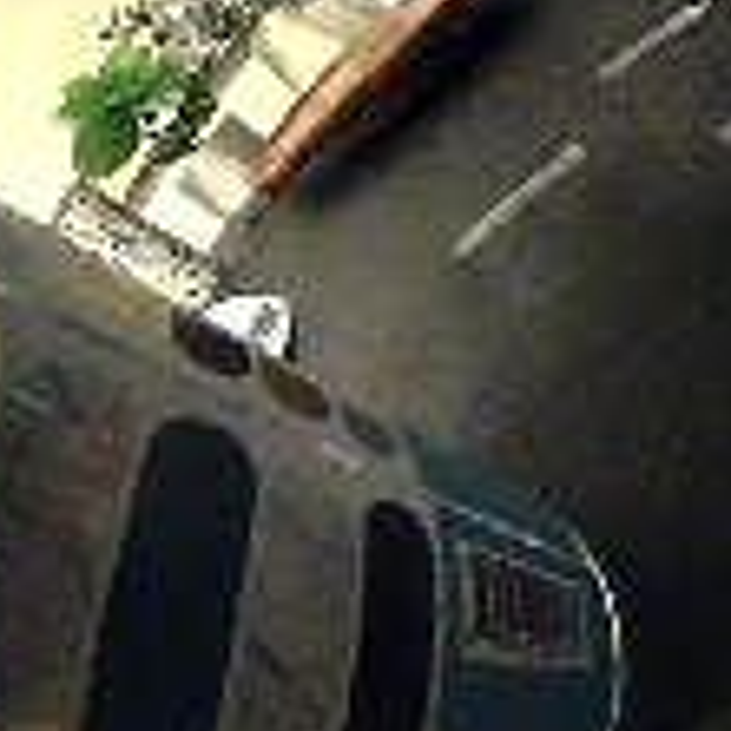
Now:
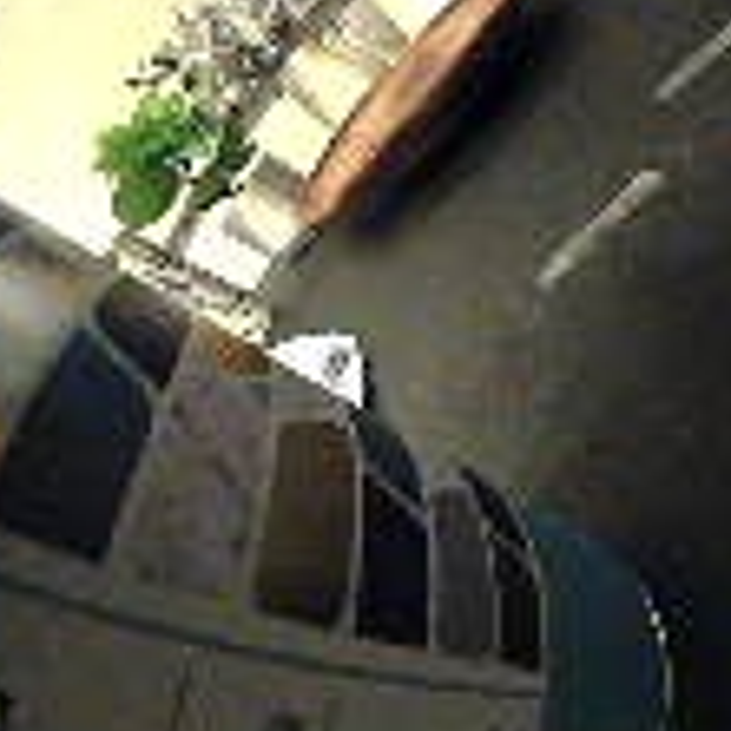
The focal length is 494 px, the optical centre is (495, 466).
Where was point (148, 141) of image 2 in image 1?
[112, 93]
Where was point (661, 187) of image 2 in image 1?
[599, 160]
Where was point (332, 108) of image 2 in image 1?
[300, 73]
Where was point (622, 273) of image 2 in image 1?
[560, 239]
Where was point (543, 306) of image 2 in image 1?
[475, 268]
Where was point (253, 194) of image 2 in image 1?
[211, 152]
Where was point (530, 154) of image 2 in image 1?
[482, 125]
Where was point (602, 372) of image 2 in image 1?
[523, 332]
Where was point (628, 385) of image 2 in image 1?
[546, 344]
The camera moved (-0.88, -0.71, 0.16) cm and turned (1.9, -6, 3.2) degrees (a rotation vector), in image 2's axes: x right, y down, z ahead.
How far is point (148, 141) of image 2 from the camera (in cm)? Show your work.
In image 1: (112, 93)
Lens distortion: too large to triangulate
Depth by eye: about 34.3 cm
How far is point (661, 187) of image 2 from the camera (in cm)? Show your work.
In image 1: (599, 160)
Lens distortion: too large to triangulate
Depth by eye: about 12.6 cm
